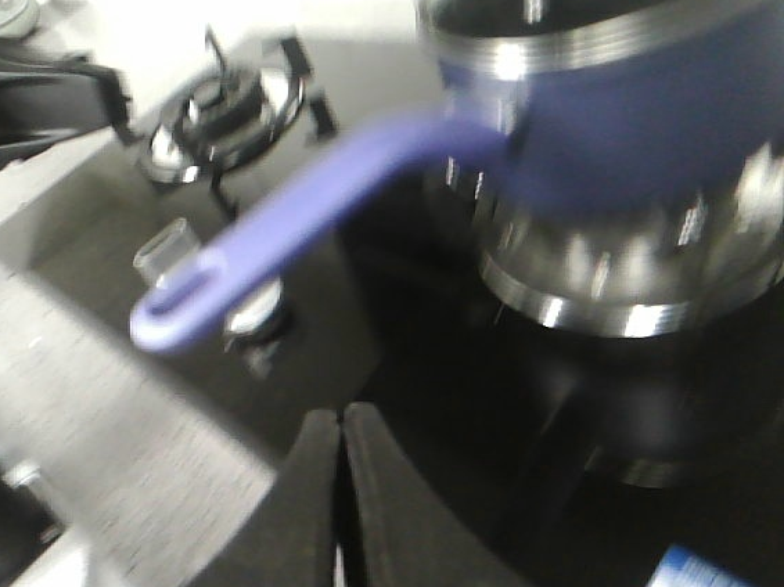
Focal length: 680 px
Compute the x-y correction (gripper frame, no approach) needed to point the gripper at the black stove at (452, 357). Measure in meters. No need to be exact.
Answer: 0.06 m right; 0.10 m down.
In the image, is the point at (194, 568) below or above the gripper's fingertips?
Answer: Below.
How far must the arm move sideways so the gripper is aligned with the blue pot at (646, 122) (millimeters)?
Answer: 118 mm right.
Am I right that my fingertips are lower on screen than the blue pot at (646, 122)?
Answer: Yes.
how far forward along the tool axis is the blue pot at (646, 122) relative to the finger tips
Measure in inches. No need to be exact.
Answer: Around 7 in.
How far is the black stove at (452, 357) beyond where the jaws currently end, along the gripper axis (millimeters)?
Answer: Around 230 mm.
